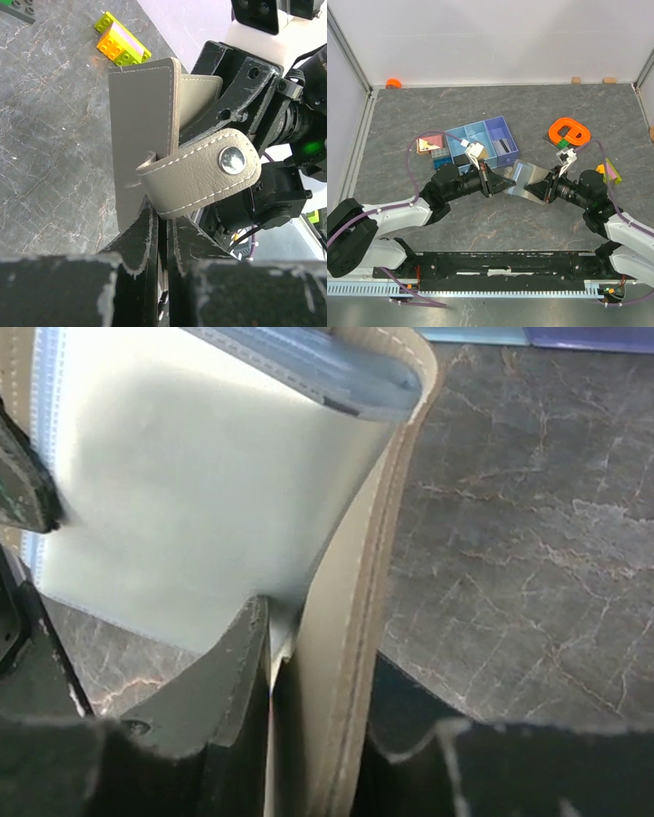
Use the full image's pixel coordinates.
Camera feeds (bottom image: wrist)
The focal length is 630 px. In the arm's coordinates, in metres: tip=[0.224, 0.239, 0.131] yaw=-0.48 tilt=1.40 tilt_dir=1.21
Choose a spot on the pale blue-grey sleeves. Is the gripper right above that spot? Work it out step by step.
Pale blue-grey sleeves: pixel (183, 476)
Where the gripper would land: (294, 606)
Offset right in the picture ≈ 0.002 m
Offset up in the picture ≈ 0.013 m
Picture right, in the arm's axes = (cos(yaw), sin(yaw)) = (cos(-0.48), sin(-0.48)) = (0.887, -0.462)
Picture up, in the arm's axes = (-sin(yaw), cos(yaw)) = (0.462, 0.887)
Move = offset right × picture right + offset up × picture up = 0.002 × (0.887, -0.462) + 0.013 × (0.462, 0.887) = (0.008, 0.011) m
Goal = tip + move = (0.224, 0.239) + (0.008, 0.011) = (0.232, 0.250) m
Length of the move = √(0.008² + 0.011²) = 0.014 m
Lined up (within 0.02 m)? 0.014 < 0.02, so yes
